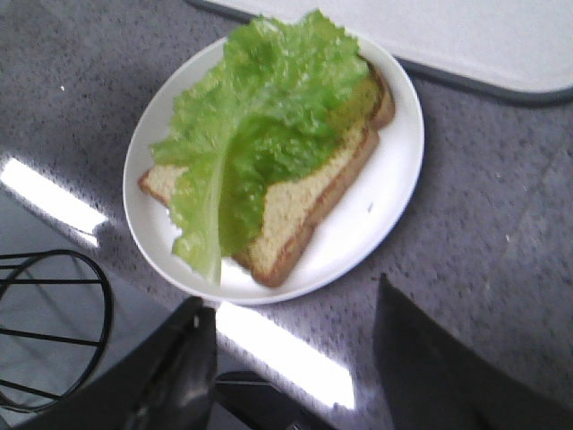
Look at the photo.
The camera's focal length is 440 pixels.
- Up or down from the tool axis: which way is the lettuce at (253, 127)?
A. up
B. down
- A.
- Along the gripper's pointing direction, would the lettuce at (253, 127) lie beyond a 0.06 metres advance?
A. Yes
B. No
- A.
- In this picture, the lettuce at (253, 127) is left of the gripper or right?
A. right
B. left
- B.
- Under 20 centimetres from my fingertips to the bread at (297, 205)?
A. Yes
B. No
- A.
